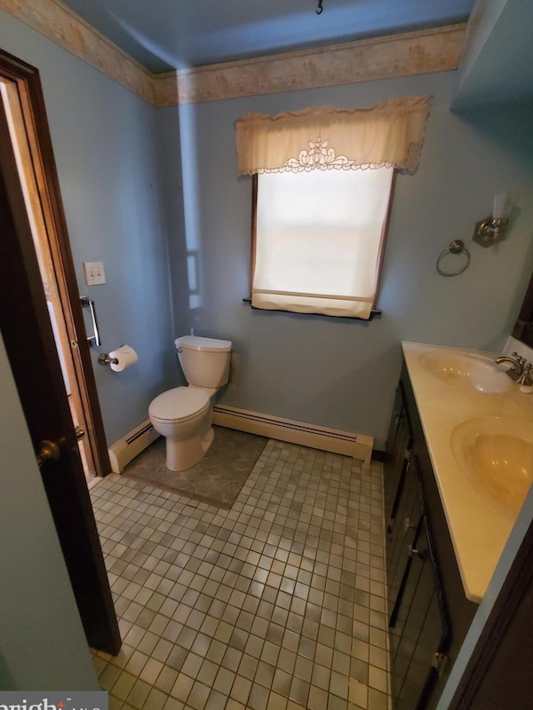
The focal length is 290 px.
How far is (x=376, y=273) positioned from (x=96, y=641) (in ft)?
6.97

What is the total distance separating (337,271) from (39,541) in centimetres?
178

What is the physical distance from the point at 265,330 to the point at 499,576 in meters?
1.82

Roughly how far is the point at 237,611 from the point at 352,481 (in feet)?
3.31

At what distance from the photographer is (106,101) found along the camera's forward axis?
1568 millimetres

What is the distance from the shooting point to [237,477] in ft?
6.36

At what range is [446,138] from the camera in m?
1.47

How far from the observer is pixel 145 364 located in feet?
7.03

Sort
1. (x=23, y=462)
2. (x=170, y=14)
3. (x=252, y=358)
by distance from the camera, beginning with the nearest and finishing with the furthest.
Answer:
(x=23, y=462)
(x=170, y=14)
(x=252, y=358)

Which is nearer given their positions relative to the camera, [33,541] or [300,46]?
[33,541]

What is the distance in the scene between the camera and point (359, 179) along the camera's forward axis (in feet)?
5.37

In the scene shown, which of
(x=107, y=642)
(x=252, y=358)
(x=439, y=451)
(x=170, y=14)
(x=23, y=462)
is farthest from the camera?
(x=252, y=358)

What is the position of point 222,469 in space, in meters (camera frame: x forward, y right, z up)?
(2.01, -0.30, -0.78)

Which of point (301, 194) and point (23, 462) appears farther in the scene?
point (301, 194)

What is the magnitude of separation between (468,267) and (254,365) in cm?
148

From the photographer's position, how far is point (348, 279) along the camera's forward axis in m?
1.82

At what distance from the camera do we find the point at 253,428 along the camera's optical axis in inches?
92.7

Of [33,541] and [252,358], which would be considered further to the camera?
[252,358]

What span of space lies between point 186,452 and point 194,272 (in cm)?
128

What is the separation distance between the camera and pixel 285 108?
166cm

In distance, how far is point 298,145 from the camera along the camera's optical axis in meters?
1.66

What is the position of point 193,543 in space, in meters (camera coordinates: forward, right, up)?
(1.50, -0.37, -0.96)

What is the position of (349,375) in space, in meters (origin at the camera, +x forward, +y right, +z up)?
(2.03, 0.58, -0.14)
